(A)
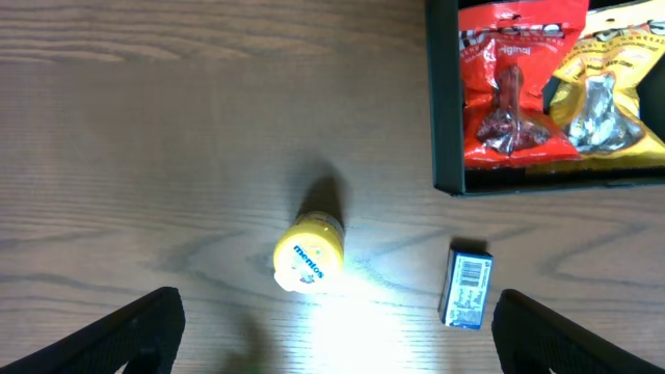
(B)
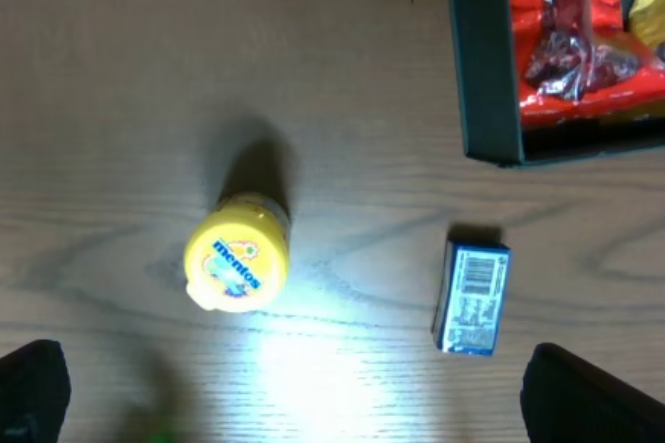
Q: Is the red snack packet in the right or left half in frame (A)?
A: Right.
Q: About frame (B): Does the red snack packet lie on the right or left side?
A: Right.
